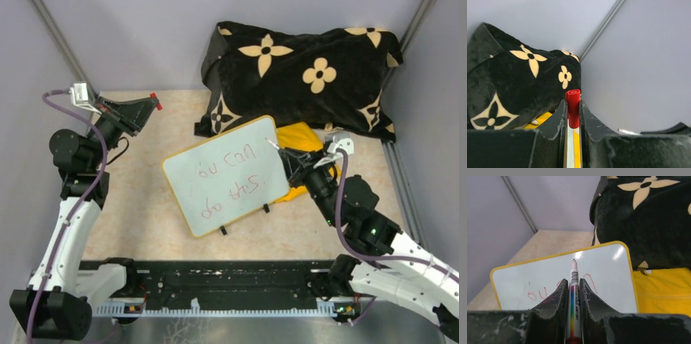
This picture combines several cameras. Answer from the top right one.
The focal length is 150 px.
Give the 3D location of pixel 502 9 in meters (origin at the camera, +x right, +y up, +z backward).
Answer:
(-0.258, 0.250, -0.495)

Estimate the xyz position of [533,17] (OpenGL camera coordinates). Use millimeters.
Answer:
(-182, 268, -602)

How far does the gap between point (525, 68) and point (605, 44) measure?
58.2 cm

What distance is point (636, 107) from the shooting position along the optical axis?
2.825 ft

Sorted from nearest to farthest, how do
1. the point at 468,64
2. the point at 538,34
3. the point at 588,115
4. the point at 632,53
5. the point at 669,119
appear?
the point at 588,115 → the point at 468,64 → the point at 538,34 → the point at 669,119 → the point at 632,53

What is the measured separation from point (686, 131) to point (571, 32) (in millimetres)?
675

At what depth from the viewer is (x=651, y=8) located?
802 mm

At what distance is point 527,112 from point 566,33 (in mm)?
470

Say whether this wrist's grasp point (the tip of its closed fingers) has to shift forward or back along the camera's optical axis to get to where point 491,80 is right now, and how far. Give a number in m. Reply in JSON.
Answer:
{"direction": "forward", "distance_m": 0.302}

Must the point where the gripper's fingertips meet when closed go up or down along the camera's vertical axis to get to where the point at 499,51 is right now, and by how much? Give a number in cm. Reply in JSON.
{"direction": "up", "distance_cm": 12.3}

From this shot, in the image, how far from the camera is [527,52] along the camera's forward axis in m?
0.583

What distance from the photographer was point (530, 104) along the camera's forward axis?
538mm

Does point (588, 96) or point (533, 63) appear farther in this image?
point (588, 96)

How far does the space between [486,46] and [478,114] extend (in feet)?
0.681

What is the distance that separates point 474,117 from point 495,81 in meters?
0.129

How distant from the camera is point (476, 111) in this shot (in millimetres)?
450

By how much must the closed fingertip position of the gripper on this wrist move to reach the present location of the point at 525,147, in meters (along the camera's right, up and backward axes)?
(-0.009, 0.003, 0.110)

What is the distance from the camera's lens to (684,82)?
73.7 centimetres

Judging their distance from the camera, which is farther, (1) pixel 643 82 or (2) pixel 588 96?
(2) pixel 588 96

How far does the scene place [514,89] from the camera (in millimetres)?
478

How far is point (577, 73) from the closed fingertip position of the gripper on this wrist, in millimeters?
682

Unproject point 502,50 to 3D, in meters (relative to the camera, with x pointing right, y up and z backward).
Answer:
(-0.246, 0.109, -0.475)

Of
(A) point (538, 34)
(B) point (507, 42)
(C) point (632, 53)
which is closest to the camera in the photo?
(B) point (507, 42)

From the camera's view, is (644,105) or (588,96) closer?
(644,105)

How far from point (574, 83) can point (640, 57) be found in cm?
38.9

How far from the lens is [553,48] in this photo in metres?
0.805

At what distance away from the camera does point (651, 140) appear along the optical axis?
0.033 meters
